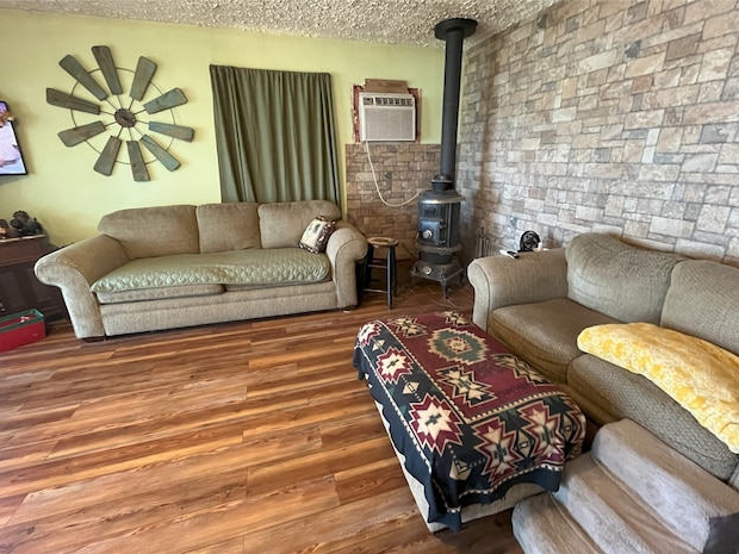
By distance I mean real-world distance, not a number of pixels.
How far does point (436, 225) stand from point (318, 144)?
4.69 ft

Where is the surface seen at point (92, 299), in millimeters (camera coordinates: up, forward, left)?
(-159, 2396, 1952)

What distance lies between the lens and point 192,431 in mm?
1687

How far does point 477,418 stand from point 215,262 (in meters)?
2.30

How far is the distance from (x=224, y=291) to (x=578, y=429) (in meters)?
2.41

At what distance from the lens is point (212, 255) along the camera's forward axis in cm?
292

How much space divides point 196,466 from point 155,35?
334 cm

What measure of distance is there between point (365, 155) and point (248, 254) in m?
1.60

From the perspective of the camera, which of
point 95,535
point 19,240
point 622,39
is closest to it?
point 95,535

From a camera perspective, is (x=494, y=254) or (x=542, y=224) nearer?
(x=542, y=224)

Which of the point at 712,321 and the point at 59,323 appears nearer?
the point at 712,321

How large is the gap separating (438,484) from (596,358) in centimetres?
93

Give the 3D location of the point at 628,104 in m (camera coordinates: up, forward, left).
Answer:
(1.04, 2.03, -1.56)

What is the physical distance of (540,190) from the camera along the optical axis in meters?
2.75

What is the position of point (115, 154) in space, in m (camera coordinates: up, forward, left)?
(1.08, 2.99, 2.24)

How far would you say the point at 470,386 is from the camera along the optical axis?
1308mm

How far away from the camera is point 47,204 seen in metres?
2.93

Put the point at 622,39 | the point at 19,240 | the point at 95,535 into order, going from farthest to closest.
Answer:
the point at 19,240, the point at 622,39, the point at 95,535

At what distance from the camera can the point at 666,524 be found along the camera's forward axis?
98 centimetres

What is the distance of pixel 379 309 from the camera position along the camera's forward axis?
118 inches

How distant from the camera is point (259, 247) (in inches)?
126

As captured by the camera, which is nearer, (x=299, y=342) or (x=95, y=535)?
(x=95, y=535)

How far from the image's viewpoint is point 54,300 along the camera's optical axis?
2.78m
